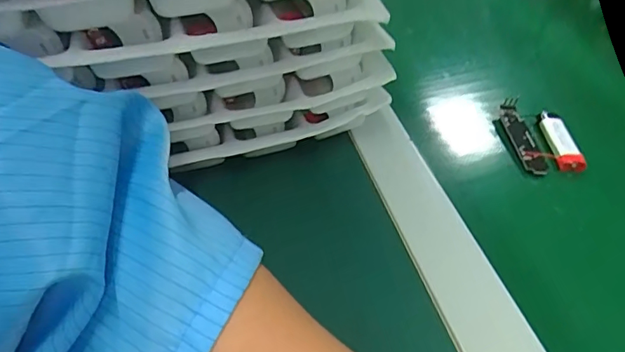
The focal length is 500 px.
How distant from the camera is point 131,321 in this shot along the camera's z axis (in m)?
0.187

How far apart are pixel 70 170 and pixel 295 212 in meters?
0.221

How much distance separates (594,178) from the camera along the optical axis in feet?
2.687

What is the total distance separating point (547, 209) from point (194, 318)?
0.861 metres

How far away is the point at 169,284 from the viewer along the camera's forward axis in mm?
188

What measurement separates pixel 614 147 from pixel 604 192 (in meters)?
0.086

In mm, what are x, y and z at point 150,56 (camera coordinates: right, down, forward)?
(-79, -58, 242)

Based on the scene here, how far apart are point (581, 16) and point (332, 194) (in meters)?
0.595

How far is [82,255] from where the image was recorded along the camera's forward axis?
0.564 feet

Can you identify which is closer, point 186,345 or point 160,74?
point 186,345

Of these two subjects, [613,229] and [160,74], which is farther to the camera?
[613,229]

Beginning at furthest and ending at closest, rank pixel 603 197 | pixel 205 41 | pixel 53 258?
pixel 603 197
pixel 205 41
pixel 53 258

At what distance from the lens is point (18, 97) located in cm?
18.2

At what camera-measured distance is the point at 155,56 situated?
0.242 metres

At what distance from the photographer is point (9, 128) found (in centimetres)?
17.2

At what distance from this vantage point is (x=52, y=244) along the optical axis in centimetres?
16.7

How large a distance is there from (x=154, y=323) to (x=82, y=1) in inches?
5.57

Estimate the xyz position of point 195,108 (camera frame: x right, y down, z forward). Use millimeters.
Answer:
(-70, -41, 301)

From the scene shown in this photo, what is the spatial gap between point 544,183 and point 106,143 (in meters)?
0.835

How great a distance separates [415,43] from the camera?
98.7 cm

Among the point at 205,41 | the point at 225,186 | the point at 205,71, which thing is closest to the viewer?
the point at 205,41

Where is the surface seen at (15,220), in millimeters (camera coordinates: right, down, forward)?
(-98, 15, 165)

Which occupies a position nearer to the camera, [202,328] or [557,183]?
[202,328]
